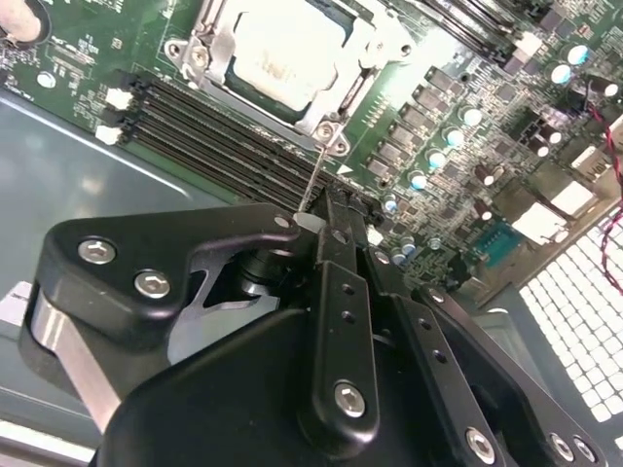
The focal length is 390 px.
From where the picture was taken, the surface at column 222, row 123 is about 19.9 centimetres away.
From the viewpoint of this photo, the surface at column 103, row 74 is 19.1 centimetres away.
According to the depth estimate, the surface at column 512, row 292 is 20.8 centimetres from the camera.
